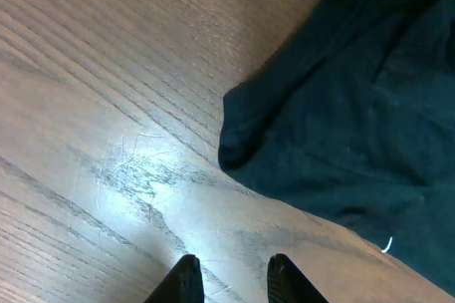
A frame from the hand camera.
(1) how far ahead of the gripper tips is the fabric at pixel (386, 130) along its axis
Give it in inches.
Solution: 4.7 inches
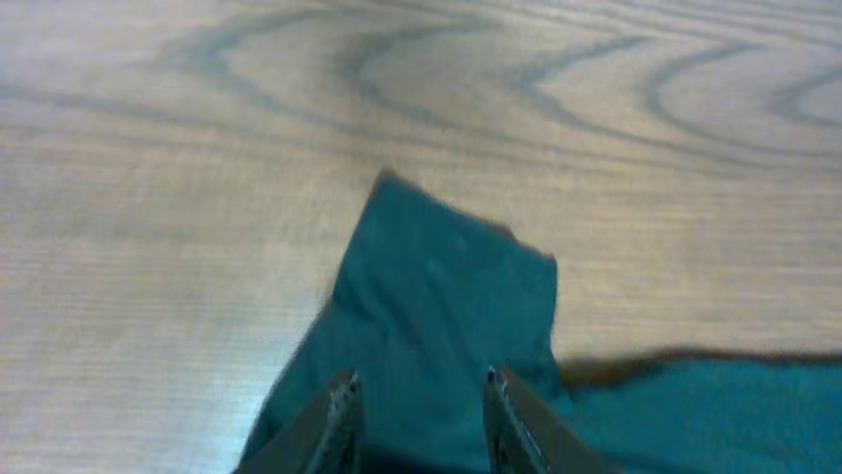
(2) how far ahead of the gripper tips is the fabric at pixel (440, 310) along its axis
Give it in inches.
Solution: 5.7 inches
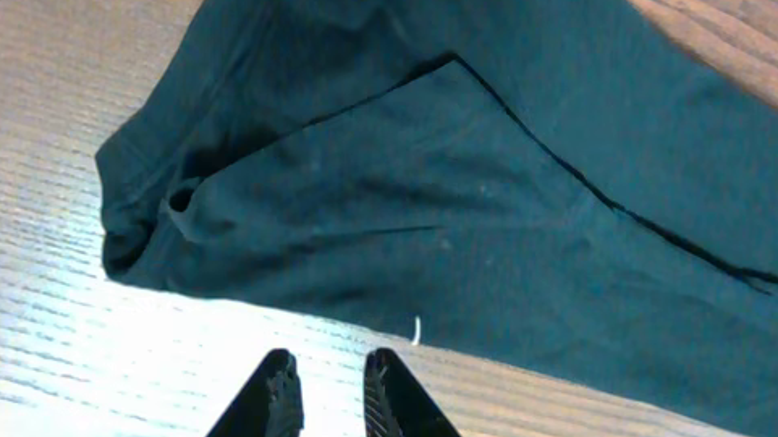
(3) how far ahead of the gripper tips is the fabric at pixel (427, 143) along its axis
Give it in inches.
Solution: 5.1 inches
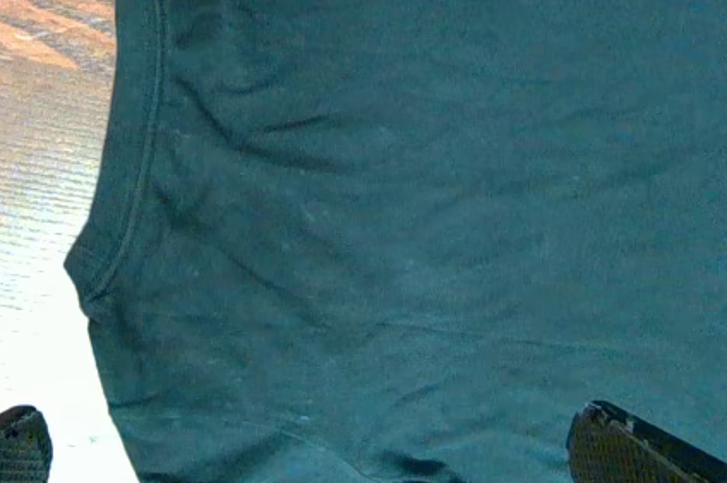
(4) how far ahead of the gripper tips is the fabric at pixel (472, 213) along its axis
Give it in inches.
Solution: 8.4 inches
